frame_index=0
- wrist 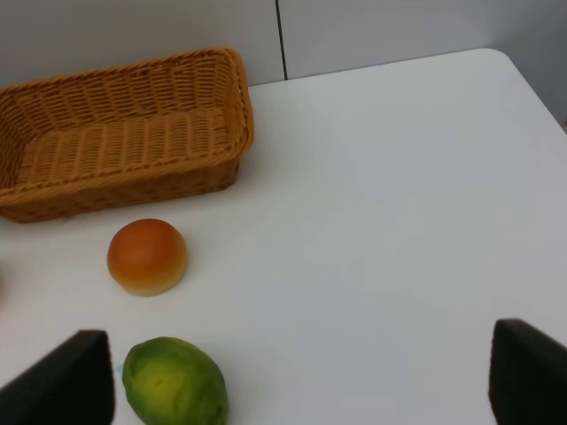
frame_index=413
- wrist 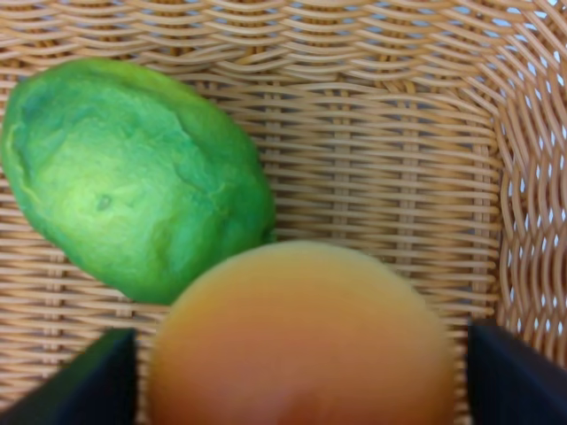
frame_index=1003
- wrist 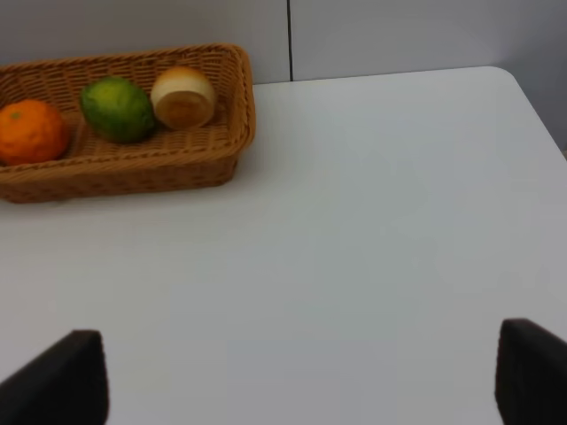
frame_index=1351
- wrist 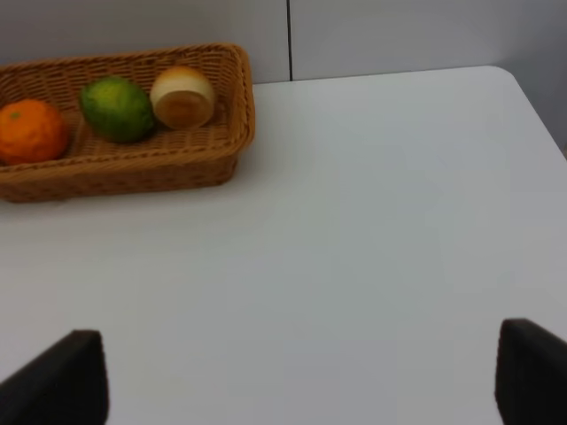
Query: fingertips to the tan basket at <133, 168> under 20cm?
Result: No
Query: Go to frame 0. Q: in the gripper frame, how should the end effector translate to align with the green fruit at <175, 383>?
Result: For a straight-on approach to the green fruit at <175, 383>, shift the end effector 7.3cm to the left and 15.9cm down.
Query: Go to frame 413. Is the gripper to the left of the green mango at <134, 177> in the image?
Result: No
